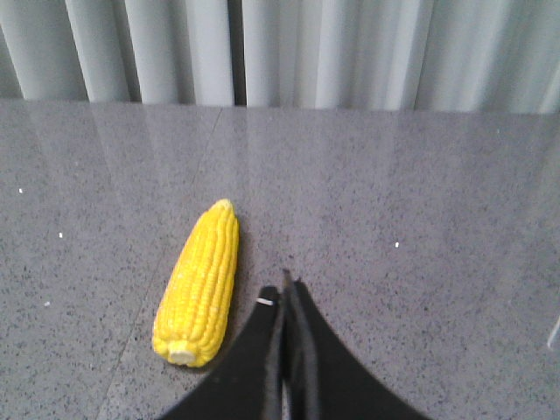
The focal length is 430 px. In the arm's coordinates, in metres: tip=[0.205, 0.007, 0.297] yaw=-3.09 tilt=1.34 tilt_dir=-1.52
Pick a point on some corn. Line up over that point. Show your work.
Corn: at (191, 318)
Where the gripper would land: below the picture
Offset right in the picture ≈ -0.068 m
Offset up in the picture ≈ 0.122 m
Picture right, in the arm's axes = (cos(yaw), sin(yaw)) = (cos(-3.09), sin(-3.09)) = (-0.999, -0.052)
Picture up, in the arm's axes = (-sin(yaw), cos(yaw)) = (0.052, -0.999)
Move = offset right × picture right + offset up × picture up = -0.068 × (-0.999, -0.052) + 0.122 × (0.052, -0.999) = (0.074, -0.118) m
Goal = tip + move = (0.205, 0.007) + (0.074, -0.118) = (0.279, -0.111) m
Distance to move = √(0.074² + (-0.118)²) = 0.139 m
Lined up before the move (within 0.02 m)? 0.139 ≥ 0.02, so no
